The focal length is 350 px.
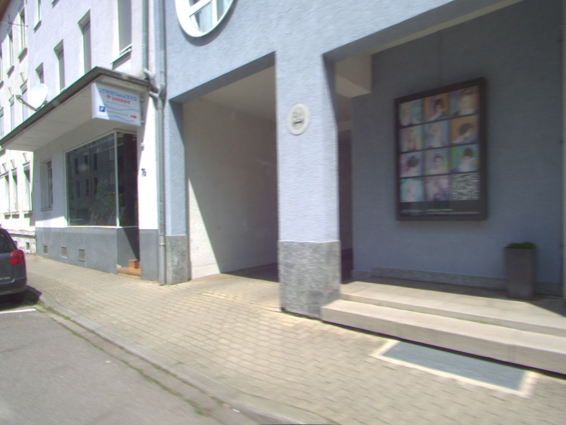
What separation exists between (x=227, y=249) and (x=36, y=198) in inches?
411

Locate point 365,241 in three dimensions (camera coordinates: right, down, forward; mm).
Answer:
(1446, 483, 6000)

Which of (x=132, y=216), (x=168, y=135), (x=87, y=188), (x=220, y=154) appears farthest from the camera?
(x=87, y=188)

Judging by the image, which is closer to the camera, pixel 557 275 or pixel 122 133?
pixel 557 275

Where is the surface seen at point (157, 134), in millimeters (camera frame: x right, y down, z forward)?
(-2677, -1597, 7560)

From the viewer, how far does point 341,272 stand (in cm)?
471

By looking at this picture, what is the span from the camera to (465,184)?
15.7 ft

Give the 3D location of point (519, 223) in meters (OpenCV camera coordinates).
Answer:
(3.11, 0.14, 4.45)

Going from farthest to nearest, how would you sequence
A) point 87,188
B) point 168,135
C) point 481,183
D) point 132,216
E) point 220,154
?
point 87,188, point 132,216, point 220,154, point 168,135, point 481,183

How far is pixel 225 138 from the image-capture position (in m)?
8.59

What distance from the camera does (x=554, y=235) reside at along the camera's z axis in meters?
4.20

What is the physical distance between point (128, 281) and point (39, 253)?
8.73m

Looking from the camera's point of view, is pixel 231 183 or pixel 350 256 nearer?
pixel 231 183

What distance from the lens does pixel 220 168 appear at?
8.48 meters

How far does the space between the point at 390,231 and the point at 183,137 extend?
4.60 meters

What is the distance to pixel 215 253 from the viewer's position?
8313 mm

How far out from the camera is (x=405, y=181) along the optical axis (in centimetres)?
540

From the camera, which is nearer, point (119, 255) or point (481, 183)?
point (481, 183)

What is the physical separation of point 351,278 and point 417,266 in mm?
2125

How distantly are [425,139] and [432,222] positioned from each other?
1216 millimetres

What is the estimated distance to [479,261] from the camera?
15.7ft

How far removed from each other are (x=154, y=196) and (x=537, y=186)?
685 centimetres

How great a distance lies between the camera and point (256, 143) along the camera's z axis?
31.1 ft
